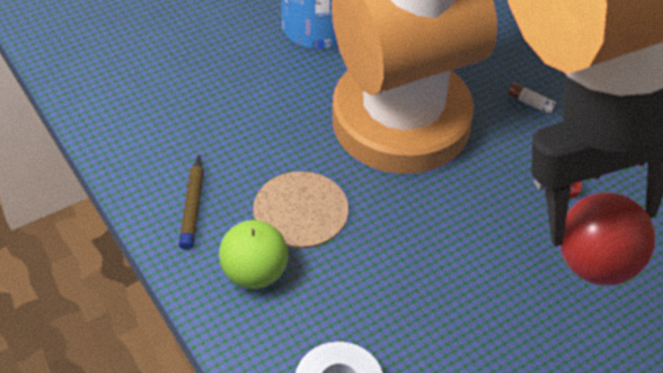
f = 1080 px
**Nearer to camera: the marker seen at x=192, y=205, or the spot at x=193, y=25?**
the marker seen at x=192, y=205

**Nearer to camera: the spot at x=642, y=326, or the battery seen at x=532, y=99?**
the spot at x=642, y=326

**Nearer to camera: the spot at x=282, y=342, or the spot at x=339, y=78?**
the spot at x=282, y=342

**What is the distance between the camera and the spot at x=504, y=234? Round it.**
101 centimetres

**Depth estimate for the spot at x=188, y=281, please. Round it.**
96 centimetres

